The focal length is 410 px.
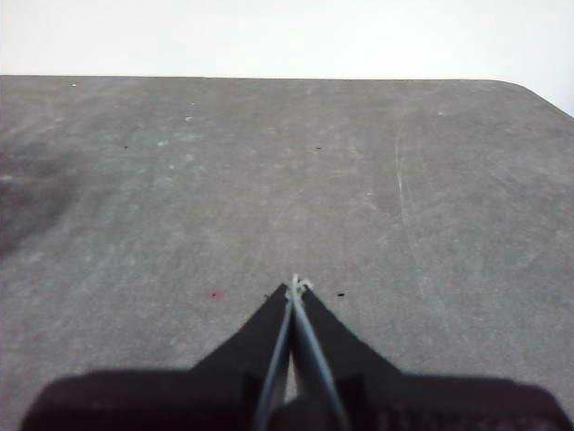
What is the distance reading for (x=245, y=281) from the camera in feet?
1.00

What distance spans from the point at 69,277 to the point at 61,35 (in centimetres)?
54.6

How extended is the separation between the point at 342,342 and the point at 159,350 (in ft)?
0.64

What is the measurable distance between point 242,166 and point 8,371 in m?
0.28

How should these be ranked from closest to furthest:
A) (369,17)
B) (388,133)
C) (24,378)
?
(24,378) → (388,133) → (369,17)

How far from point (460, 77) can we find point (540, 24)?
14.2 cm

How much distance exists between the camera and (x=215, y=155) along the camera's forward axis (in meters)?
0.48

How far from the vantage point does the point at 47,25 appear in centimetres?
67.4

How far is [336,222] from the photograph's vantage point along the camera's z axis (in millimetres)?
367

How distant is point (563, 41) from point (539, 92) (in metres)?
0.09

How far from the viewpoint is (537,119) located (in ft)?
1.90

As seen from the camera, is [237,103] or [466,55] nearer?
[237,103]

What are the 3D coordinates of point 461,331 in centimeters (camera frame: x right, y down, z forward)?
(11.3, 7.5, 26.7)

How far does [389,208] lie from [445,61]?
1.456ft

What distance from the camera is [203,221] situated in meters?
0.37

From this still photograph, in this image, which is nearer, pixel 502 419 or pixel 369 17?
pixel 502 419

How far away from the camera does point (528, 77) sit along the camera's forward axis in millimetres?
718

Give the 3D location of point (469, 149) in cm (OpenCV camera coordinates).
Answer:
(21.9, -8.0, 49.7)

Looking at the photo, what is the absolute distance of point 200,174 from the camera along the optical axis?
43.7cm

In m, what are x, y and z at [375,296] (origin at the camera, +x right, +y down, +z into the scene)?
(0.062, 0.057, 0.293)

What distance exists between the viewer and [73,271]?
1.025 feet

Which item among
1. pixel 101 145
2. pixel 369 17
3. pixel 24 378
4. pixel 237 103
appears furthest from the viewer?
pixel 369 17

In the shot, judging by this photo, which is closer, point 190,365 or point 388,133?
point 190,365
